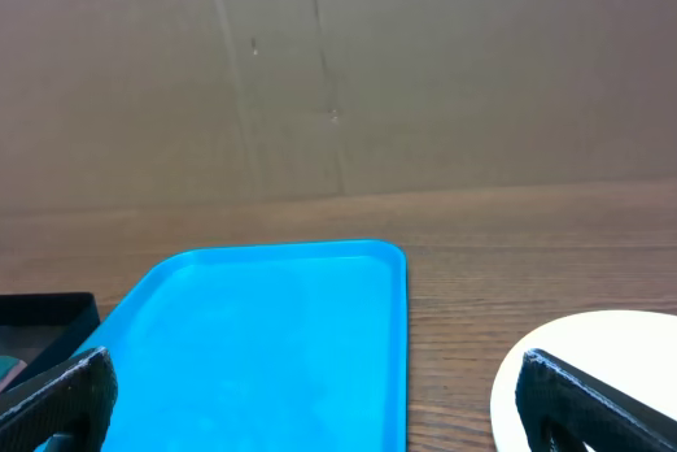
Is the blue plate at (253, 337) on the gripper's right or left side?
a: right b: left
Answer:
b: left
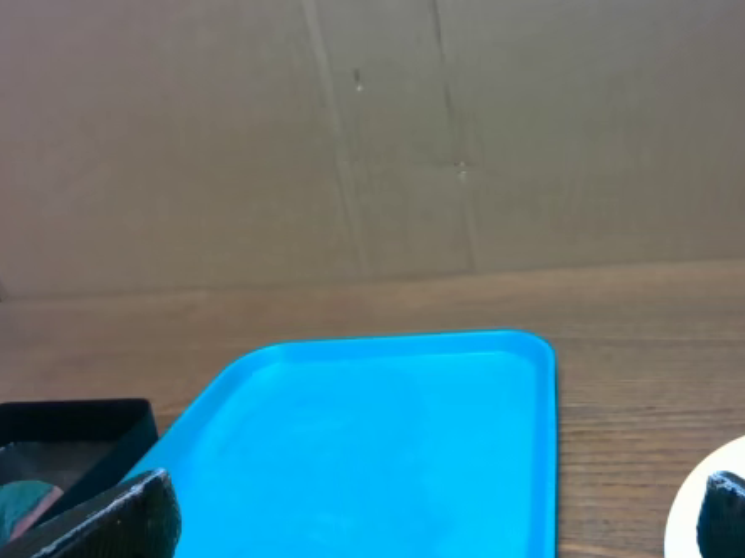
Is the blue plate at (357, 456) on the gripper's right or left side?
a: left b: right
Answer:
a: left
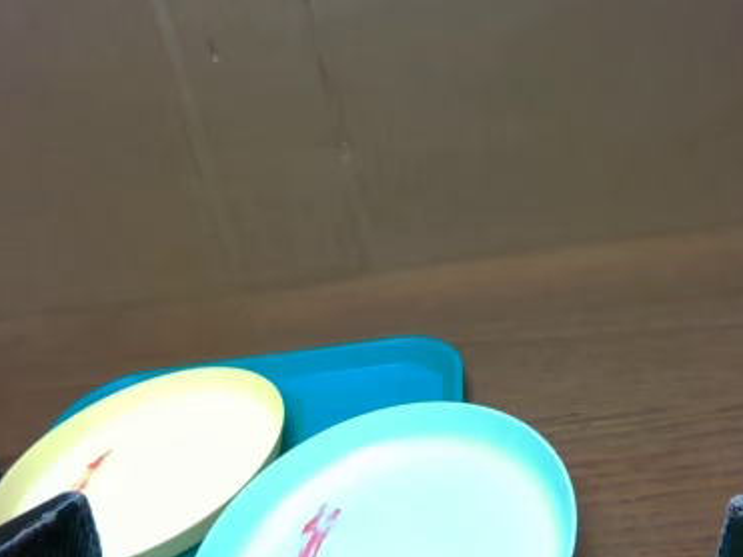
Is the pale yellow plate at (163, 447) on the gripper's right or left side?
a: left b: right
Answer:
a: left
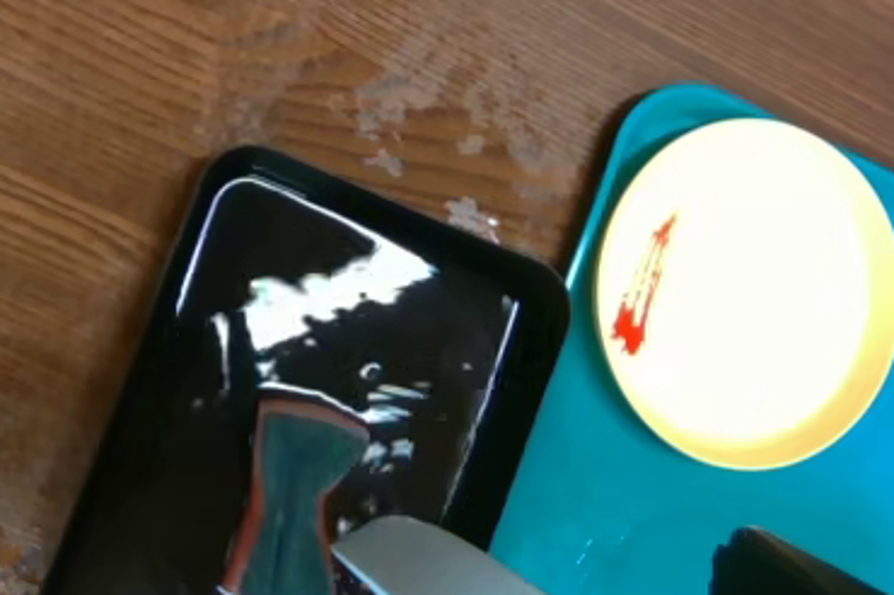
Is the blue plate at (624, 511) on the gripper's right or left side?
a: right b: left
Answer:
a: right
